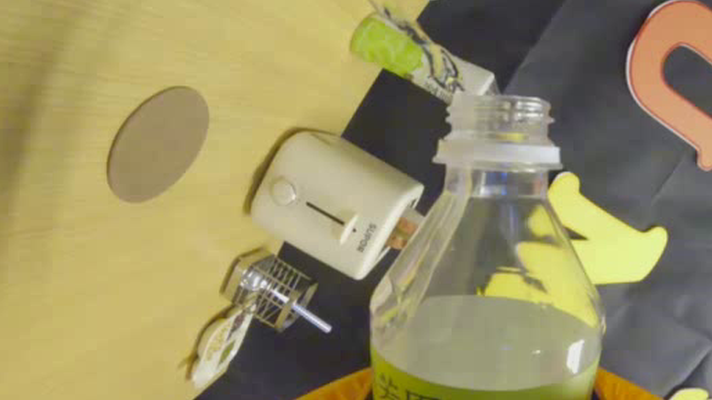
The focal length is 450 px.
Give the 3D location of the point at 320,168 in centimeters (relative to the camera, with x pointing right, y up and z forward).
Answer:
(-4.7, 4.6, 57.8)

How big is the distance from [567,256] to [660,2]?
82.8 centimetres

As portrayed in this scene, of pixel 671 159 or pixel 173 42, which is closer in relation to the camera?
pixel 173 42

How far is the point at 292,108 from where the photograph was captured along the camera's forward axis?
0.617 meters

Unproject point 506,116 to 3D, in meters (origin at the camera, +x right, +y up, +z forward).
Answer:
(0.035, 0.023, 0.101)

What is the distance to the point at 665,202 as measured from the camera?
0.691 m

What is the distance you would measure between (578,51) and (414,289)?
74.8cm

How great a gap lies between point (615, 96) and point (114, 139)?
759 millimetres

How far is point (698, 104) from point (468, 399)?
2.790 feet

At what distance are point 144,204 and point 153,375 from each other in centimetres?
40.9

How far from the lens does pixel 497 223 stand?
3.99 inches

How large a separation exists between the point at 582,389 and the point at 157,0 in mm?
349

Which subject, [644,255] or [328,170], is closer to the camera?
[328,170]

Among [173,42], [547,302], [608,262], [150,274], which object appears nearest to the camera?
[547,302]

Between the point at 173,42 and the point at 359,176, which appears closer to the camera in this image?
the point at 173,42

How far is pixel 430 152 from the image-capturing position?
767mm

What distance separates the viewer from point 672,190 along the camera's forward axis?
26.86 inches

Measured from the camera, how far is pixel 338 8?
1.743 feet

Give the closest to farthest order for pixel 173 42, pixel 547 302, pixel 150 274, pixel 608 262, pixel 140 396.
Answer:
pixel 547 302
pixel 173 42
pixel 150 274
pixel 140 396
pixel 608 262

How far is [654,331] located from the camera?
29.37 inches

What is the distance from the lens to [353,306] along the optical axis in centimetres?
85.1

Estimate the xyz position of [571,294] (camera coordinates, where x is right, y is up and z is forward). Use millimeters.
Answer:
(50, -26, 95)

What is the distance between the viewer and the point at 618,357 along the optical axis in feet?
2.556
